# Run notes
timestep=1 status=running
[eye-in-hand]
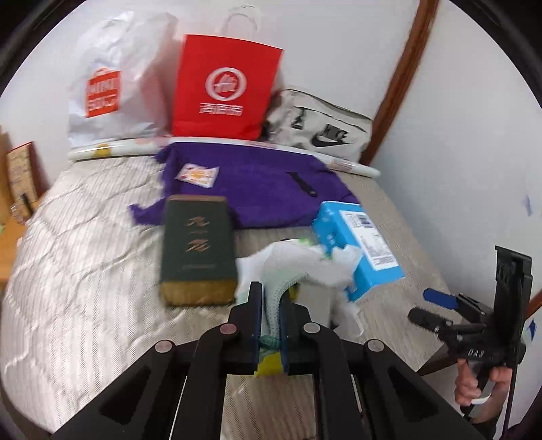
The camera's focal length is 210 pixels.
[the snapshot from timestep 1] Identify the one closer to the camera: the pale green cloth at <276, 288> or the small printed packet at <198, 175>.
the pale green cloth
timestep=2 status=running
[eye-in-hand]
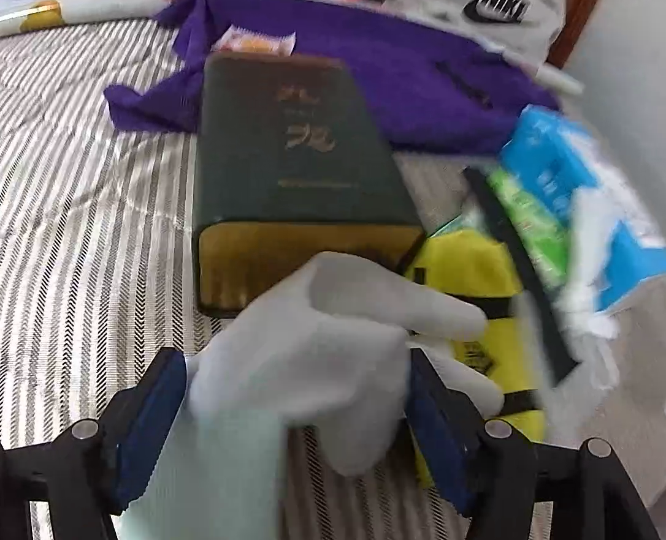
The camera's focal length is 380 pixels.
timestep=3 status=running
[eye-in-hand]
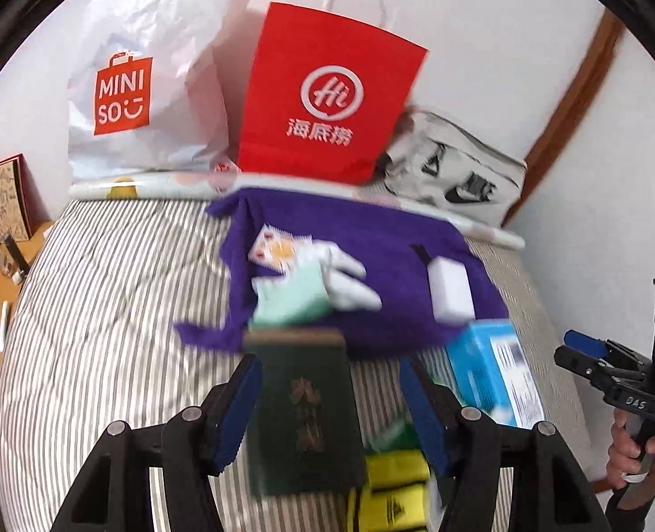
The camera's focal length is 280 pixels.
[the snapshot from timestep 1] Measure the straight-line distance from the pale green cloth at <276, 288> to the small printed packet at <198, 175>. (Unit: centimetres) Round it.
Looks like 31 centimetres.
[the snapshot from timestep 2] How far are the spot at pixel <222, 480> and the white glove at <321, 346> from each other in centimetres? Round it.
Best guess: 5 centimetres.
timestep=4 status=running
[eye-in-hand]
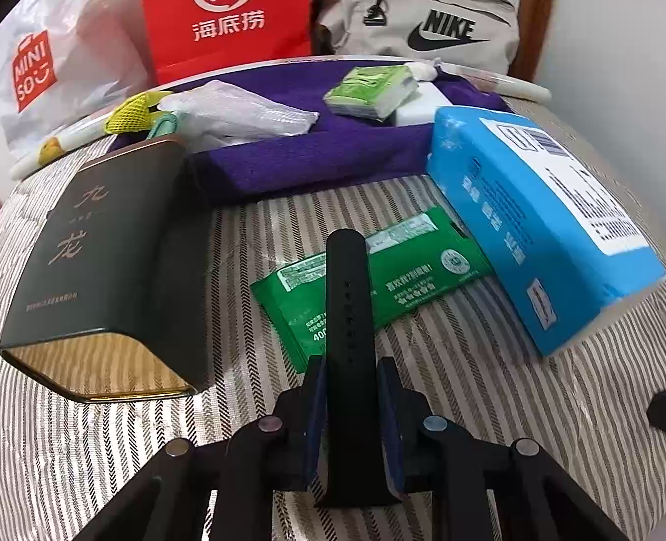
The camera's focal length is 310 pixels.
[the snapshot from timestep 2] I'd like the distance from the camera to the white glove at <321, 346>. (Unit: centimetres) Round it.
It's about 10 centimetres away.
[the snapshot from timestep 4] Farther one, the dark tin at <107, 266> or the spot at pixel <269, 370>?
The spot at pixel <269, 370>, I'd say.
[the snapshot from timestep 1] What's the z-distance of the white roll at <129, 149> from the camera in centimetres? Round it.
Around 34 centimetres.
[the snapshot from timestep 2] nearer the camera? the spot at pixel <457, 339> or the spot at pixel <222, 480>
the spot at pixel <222, 480>
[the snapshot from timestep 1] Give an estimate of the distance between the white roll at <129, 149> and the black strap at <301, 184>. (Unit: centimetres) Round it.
My estimate is 38 centimetres.
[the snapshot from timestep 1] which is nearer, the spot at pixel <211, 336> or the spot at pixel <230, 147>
The spot at pixel <211, 336>, by the look of it.
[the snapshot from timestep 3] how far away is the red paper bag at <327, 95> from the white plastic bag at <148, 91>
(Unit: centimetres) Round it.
23 centimetres
